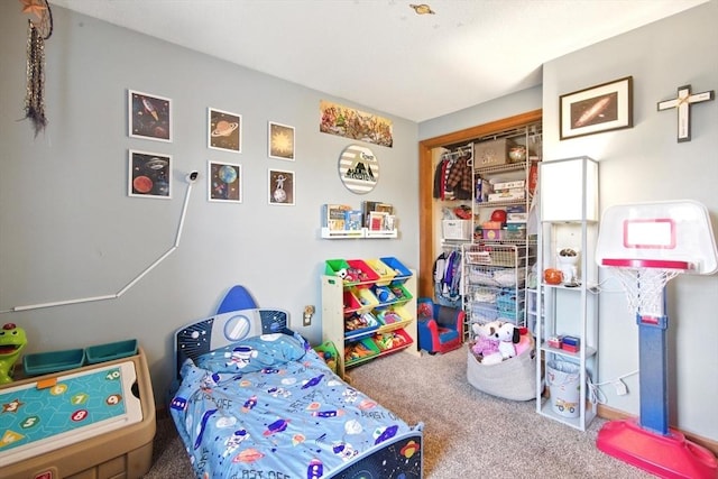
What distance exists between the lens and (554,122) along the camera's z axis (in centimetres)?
237

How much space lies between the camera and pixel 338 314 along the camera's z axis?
8.88 feet

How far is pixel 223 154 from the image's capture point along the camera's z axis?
7.79ft

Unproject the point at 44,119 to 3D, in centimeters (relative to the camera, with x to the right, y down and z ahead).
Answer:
(-174, -66, 174)

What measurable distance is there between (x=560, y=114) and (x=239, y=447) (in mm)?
2882

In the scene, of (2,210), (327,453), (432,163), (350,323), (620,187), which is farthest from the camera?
(432,163)

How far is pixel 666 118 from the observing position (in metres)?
1.90

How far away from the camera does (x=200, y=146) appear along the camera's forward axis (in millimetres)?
2270

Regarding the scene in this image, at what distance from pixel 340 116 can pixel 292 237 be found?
128cm

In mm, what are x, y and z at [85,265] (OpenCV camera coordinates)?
(-1632, 154, 1879)

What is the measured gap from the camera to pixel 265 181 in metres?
2.58

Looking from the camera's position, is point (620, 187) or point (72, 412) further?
point (620, 187)

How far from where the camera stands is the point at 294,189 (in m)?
2.75

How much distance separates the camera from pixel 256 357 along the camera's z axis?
223 centimetres

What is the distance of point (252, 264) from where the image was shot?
99.8 inches

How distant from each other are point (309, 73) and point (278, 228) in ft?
4.25

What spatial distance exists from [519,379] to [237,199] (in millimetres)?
2502

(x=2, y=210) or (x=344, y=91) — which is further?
(x=344, y=91)

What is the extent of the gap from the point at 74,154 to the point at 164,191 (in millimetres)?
483

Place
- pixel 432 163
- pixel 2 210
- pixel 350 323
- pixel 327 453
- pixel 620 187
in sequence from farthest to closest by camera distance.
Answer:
pixel 432 163 → pixel 350 323 → pixel 620 187 → pixel 2 210 → pixel 327 453

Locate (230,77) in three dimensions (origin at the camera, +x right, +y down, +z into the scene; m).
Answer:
(-0.98, -1.24, 2.41)

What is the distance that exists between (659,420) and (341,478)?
1786 millimetres
